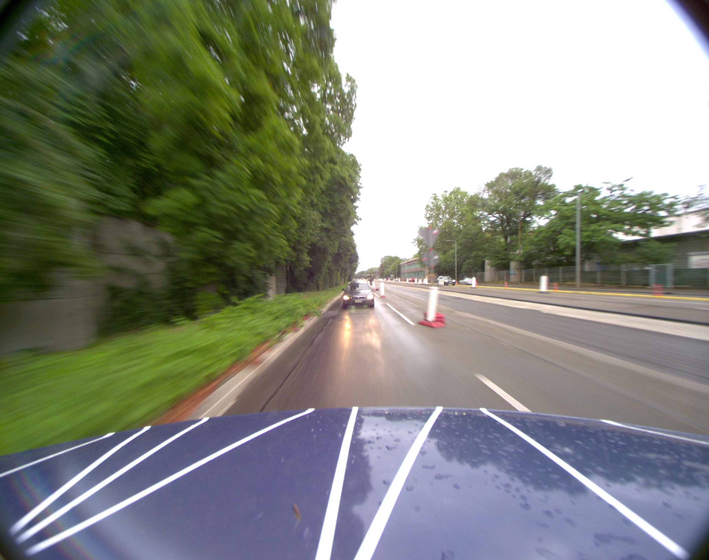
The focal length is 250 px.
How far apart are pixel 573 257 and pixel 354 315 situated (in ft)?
115

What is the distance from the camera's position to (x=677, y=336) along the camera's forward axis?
21.2 ft

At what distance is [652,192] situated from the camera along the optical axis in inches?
1017

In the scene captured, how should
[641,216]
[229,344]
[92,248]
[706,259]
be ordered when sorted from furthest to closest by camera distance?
[641,216]
[706,259]
[92,248]
[229,344]

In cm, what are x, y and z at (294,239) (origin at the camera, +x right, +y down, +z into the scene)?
(-367, -262, 1497)

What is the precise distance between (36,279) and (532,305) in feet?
57.1

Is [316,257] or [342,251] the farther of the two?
[342,251]

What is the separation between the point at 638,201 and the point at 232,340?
40301 millimetres

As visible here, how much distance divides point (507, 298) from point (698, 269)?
706 inches

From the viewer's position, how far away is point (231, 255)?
26.4 feet

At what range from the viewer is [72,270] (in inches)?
164

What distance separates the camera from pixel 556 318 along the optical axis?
31.3ft

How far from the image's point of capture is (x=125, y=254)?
9795 mm

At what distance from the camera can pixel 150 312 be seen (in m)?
9.73

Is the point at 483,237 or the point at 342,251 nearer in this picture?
the point at 342,251

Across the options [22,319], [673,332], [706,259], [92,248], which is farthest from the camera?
[706,259]

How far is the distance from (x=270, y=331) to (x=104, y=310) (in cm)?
738

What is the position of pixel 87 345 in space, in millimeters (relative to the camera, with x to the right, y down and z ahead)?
(-7351, 1710, 6809)

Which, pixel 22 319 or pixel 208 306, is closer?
pixel 22 319

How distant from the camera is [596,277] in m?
28.2

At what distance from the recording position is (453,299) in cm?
1881

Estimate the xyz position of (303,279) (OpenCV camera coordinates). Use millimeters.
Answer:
(-5470, -373, 26019)

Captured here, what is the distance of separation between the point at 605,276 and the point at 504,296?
1940 cm
